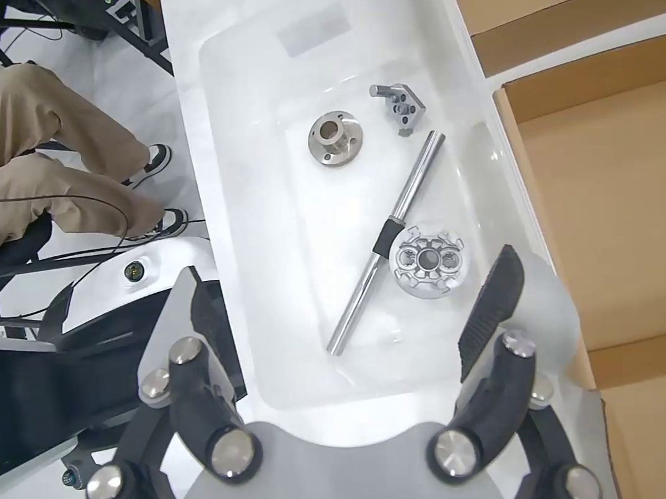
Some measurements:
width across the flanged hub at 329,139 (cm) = 6
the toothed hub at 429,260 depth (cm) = 23
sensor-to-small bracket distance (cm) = 28
